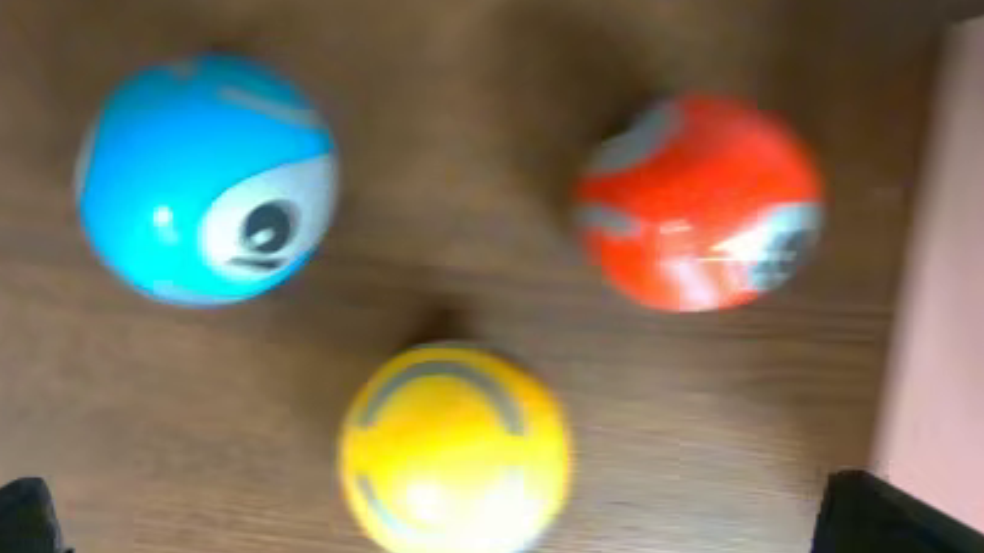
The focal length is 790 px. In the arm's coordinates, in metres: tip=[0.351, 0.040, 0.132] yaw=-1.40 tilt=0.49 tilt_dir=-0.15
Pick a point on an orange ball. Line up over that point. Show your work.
Orange ball: pixel (697, 191)
Where the gripper would land: (374, 375)
Gap right in the image: about 0.077 m
Gap up in the image: about 0.048 m
Image right, in the arm's axes = (cos(yaw), sin(yaw)) = (cos(-1.40), sin(-1.40)) = (0.170, -0.985)
Image up, in the arm's axes = (-sin(yaw), cos(yaw)) = (0.985, 0.170)
Move = gap right * image right + gap up * image up = 0.077 * (0.170, -0.985) + 0.048 * (0.985, 0.170) = (0.060, -0.068) m
Goal = tip + move = (0.351, 0.040) + (0.060, -0.068) = (0.411, -0.028) m
Distance to move = sqrt(0.060^2 + (-0.068)^2) = 0.091 m
Already lined up (within 0.02 m)? 0.091 >= 0.02, so no
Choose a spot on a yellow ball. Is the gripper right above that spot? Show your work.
Yellow ball: pixel (454, 447)
Where the gripper would land: (374, 375)
Gap right in the image: about 0.018 m
Gap up in the image: about -0.014 m
Image right, in the arm's axes = (cos(yaw), sin(yaw)) = (cos(-1.40), sin(-1.40)) = (0.170, -0.985)
Image up, in the arm's axes = (-sin(yaw), cos(yaw)) = (0.985, 0.170)
Move = gap right * image right + gap up * image up = 0.018 * (0.170, -0.985) + (-0.014) * (0.985, 0.170) = (-0.011, -0.020) m
Goal = tip + move = (0.351, 0.040) + (-0.011, -0.020) = (0.340, 0.020) m
Distance to move = sqrt((-0.011)^2 + (-0.020)^2) = 0.023 m
Lined up (within 0.02 m)? 0.023 >= 0.02, so no
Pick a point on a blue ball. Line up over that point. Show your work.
Blue ball: pixel (205, 183)
Where the gripper would land: (374, 375)
Gap right in the image: about -0.040 m
Gap up in the image: about 0.045 m
Image right, in the arm's axes = (cos(yaw), sin(yaw)) = (cos(-1.40), sin(-1.40)) = (0.170, -0.985)
Image up, in the arm's axes = (-sin(yaw), cos(yaw)) = (0.985, 0.170)
Move = gap right * image right + gap up * image up = -0.040 * (0.170, -0.985) + 0.045 * (0.985, 0.170) = (0.038, 0.047) m
Goal = tip + move = (0.351, 0.040) + (0.038, 0.047) = (0.389, 0.087) m
Distance to move = sqrt(0.038^2 + 0.047^2) = 0.060 m
Already lined up (within 0.02 m)? 0.060 >= 0.02, so no
